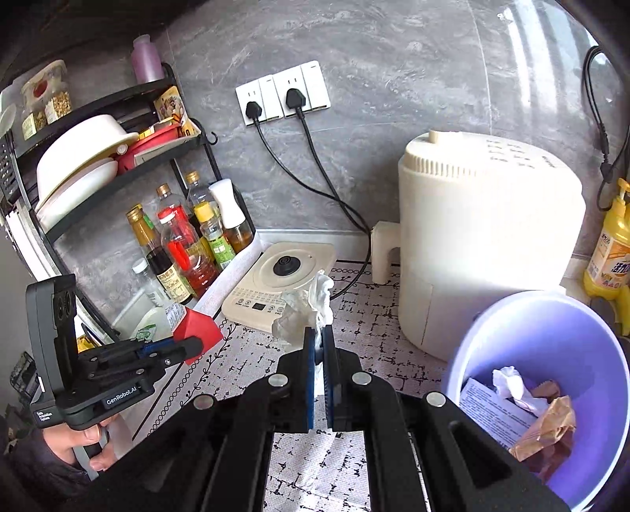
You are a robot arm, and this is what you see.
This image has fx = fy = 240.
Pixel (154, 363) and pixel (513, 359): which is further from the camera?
The farther one is pixel (513, 359).

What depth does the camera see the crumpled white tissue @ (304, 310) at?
Maybe 13.2 centimeters.

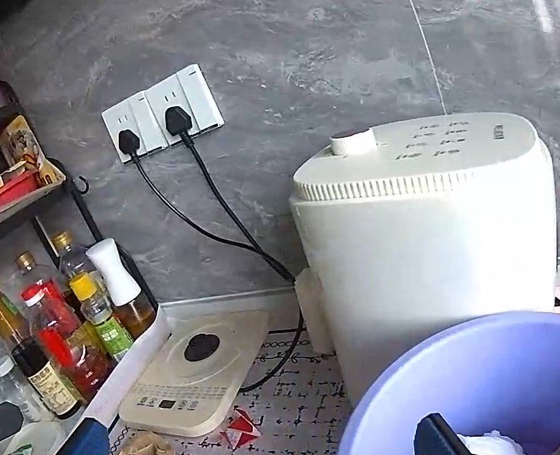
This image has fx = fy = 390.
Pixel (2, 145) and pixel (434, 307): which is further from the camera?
The farther one is pixel (2, 145).

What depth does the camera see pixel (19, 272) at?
Maybe 57.3 centimeters.

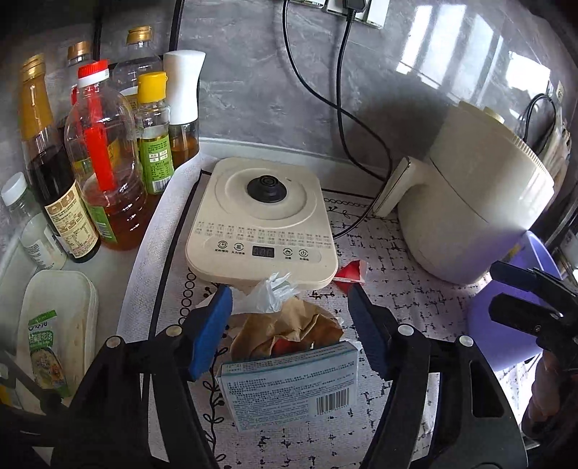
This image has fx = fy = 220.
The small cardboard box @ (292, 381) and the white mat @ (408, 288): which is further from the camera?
The farther one is the white mat.

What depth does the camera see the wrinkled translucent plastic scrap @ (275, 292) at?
Maybe 16.0 centimeters.

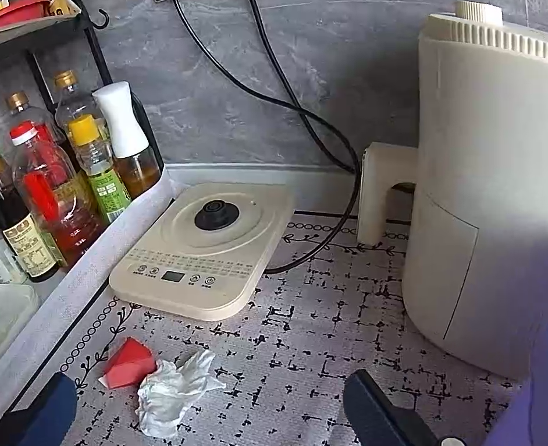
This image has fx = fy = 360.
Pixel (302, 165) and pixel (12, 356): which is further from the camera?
The farther one is pixel (302, 165).

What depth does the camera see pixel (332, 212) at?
Maybe 46.8 centimeters.

